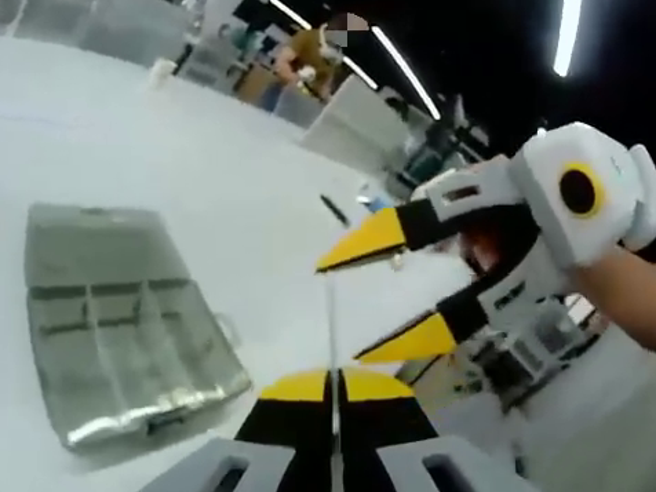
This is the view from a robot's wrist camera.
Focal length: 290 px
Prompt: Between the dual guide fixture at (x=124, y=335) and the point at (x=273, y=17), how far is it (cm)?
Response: 460.9cm

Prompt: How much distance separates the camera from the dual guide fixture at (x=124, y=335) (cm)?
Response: 20.6cm

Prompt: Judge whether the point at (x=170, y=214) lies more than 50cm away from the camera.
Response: no

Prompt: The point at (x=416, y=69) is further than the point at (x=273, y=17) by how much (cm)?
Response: 124.1cm

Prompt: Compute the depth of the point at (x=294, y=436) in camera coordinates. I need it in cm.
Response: 6.5cm

